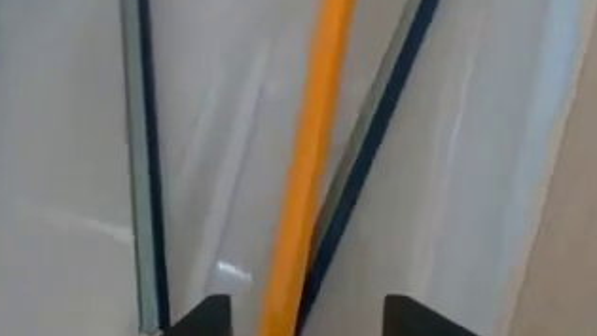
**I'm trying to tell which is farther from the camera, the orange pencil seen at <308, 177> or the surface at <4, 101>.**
the surface at <4, 101>

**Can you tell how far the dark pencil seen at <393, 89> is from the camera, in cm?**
15.1 cm

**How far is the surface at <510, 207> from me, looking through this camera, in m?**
0.146 m

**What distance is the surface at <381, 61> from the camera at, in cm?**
15.2 cm

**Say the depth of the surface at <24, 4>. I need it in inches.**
6.3 in

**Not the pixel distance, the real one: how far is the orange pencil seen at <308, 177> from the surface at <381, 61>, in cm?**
3.8 cm

